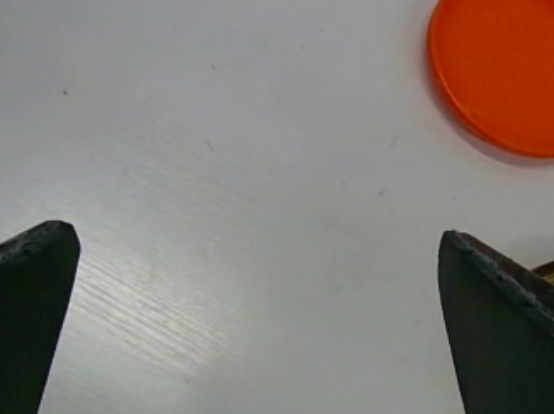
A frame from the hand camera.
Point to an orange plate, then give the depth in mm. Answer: (525, 58), 488 mm
